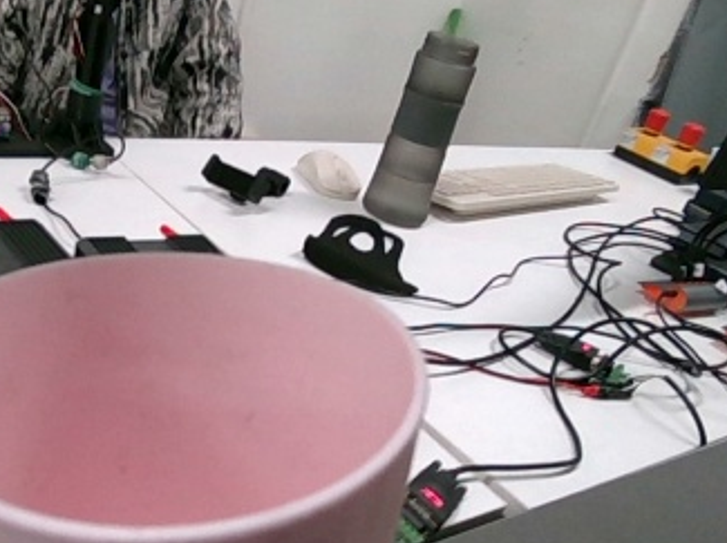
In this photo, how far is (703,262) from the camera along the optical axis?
3.778 ft

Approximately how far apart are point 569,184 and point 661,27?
4.074 ft

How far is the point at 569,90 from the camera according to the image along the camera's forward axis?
257.4 centimetres

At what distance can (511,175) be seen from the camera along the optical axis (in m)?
1.345

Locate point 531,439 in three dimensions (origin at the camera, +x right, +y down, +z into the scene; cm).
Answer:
(13.0, 13.4, 70.2)

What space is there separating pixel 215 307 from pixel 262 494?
0.034 m

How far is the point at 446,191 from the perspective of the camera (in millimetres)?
1152

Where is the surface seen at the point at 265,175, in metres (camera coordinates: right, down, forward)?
(-0.116, -0.109, 1.009)

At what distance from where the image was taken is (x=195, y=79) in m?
1.527

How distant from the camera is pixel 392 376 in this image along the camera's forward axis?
12.2cm

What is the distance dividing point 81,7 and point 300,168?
0.333 meters

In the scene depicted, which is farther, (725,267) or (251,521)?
(725,267)

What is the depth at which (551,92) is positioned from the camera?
261.4cm

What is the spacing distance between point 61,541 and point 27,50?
1453mm

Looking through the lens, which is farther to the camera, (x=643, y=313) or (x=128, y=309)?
(x=643, y=313)

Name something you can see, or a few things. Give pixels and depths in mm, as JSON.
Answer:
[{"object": "cup", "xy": [155, 539], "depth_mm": 76}]

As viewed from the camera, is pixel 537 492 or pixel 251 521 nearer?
pixel 251 521

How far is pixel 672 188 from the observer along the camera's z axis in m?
1.677
